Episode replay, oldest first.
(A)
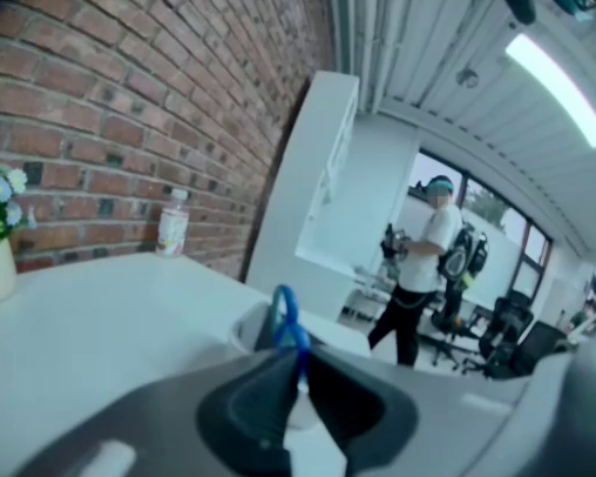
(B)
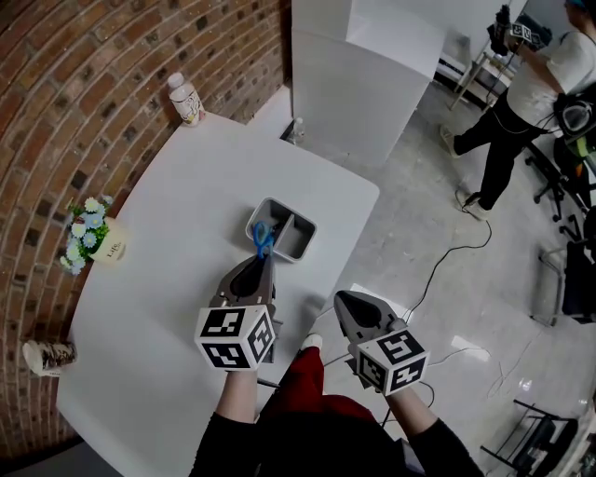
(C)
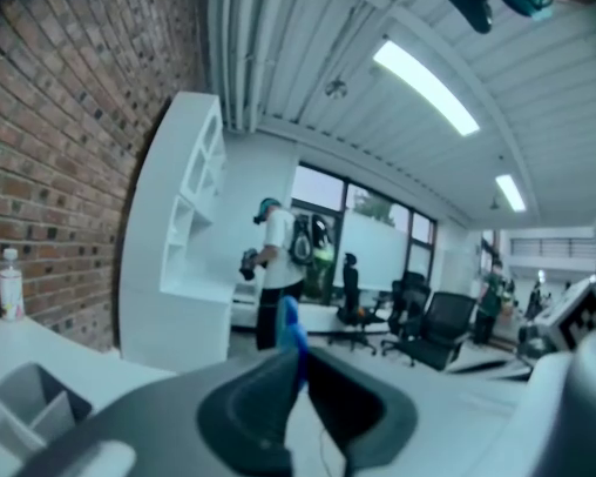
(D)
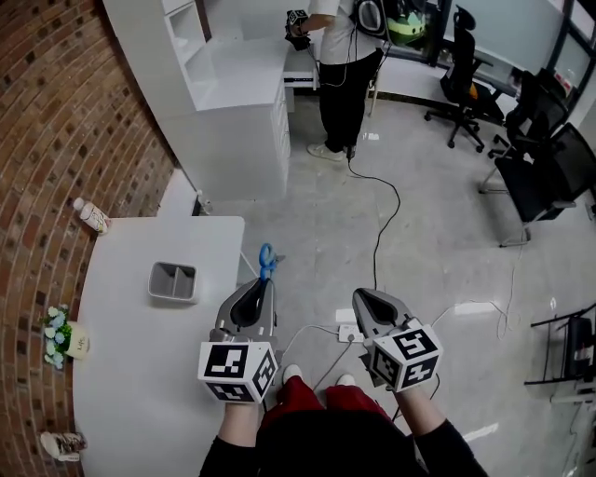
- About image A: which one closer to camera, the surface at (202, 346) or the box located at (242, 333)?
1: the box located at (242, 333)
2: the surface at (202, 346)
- 1
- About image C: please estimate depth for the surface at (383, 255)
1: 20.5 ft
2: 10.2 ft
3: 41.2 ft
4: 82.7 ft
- 2
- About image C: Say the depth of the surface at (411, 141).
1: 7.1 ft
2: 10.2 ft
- 1
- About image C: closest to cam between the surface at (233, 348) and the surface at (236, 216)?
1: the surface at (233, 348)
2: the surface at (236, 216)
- 1
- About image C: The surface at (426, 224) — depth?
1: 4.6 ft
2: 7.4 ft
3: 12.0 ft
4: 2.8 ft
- 3
